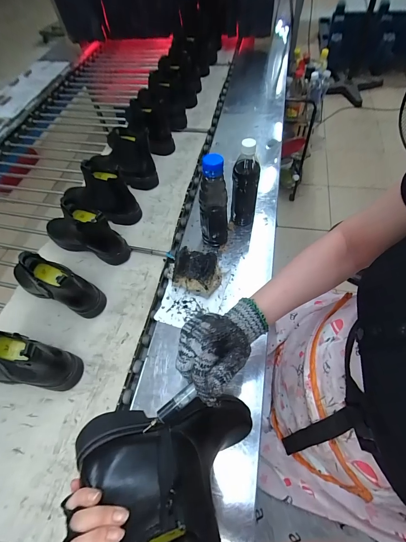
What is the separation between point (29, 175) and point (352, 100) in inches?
98.10

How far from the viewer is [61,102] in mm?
1200

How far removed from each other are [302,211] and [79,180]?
1348 mm

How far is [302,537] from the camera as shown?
39.2 cm

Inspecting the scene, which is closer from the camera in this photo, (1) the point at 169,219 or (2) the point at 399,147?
(1) the point at 169,219

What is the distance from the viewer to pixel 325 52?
132.4 cm

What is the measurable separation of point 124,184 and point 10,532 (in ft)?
2.27

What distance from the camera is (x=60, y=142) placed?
1018 millimetres

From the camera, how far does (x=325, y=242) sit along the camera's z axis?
38.5 cm

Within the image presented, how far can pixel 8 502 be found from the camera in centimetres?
44.5

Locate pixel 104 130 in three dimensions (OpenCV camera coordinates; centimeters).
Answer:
(-38.6, -55.3, 106.0)

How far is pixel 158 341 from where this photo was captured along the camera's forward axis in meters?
0.55

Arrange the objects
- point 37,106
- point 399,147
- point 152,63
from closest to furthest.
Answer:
point 37,106 < point 152,63 < point 399,147

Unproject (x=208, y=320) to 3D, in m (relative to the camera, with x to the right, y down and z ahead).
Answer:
(0.007, 0.066, 0.360)

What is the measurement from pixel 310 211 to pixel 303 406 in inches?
61.19

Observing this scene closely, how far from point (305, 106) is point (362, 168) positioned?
671 millimetres

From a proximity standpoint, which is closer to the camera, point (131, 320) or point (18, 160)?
point (131, 320)

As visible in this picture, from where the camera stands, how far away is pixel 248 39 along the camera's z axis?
1.31 meters

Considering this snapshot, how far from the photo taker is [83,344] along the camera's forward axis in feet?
1.91

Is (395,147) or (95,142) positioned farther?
(395,147)

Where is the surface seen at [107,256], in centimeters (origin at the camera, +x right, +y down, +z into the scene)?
(-23.6, -3.6, 66.6)

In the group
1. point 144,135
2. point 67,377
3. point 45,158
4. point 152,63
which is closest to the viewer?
point 67,377

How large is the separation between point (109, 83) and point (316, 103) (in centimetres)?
97.7
